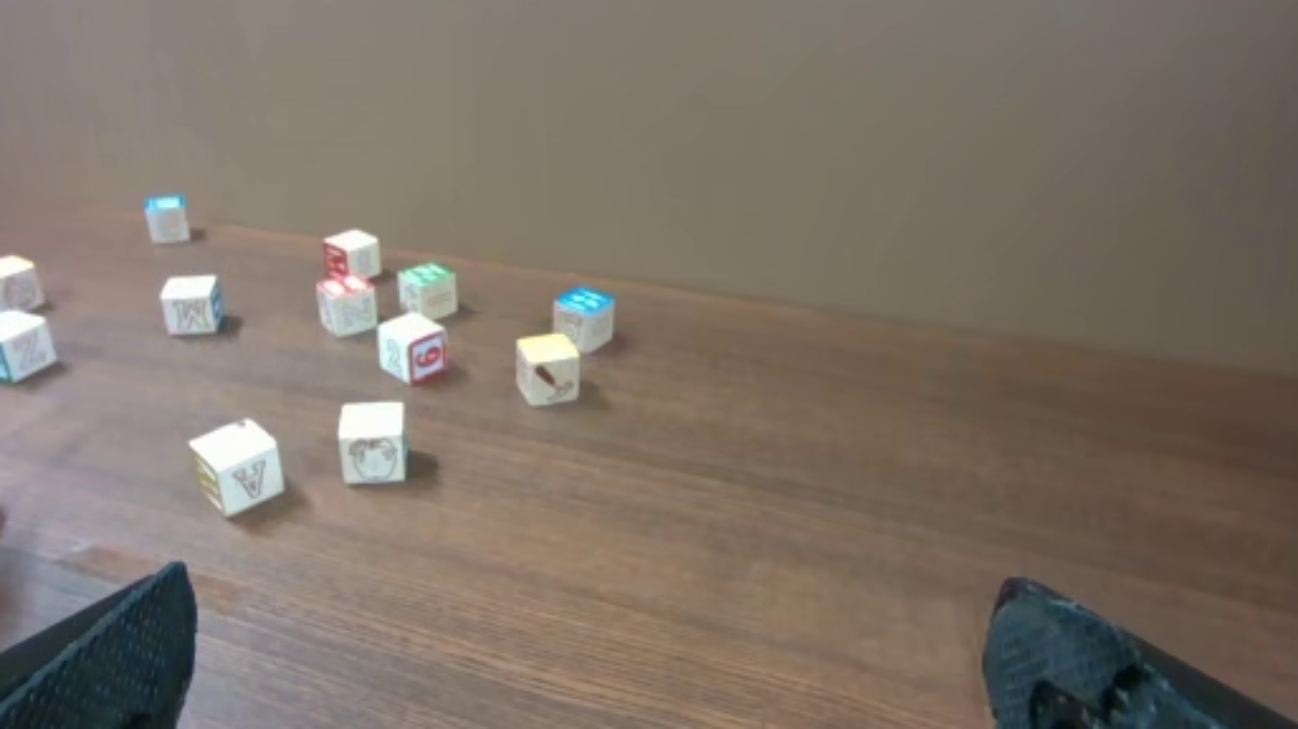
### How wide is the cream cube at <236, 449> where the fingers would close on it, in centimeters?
4.0 centimeters.

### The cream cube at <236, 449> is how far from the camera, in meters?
0.382 meters.

